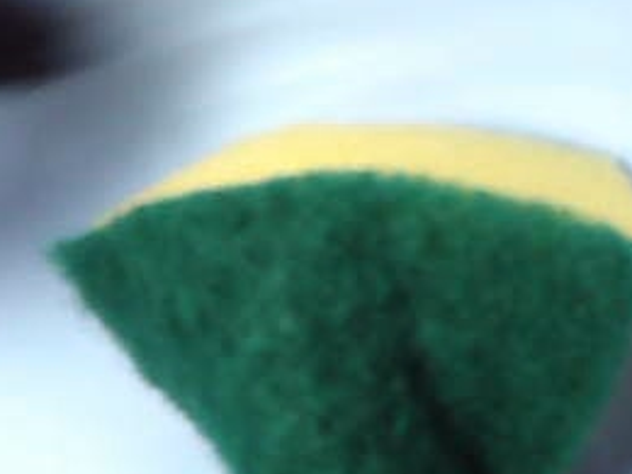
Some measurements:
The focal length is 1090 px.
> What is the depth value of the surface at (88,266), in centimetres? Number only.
12.6
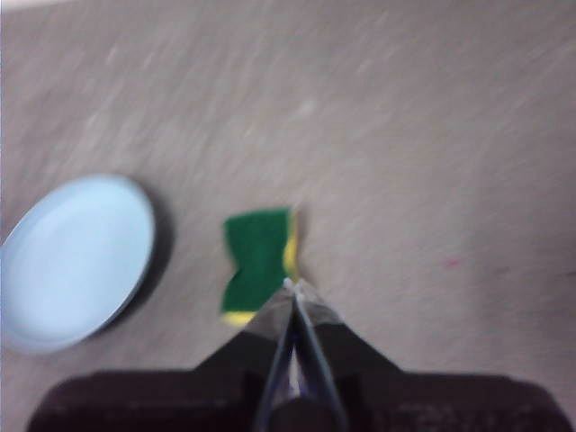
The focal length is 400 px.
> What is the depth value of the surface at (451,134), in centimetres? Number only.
40.8
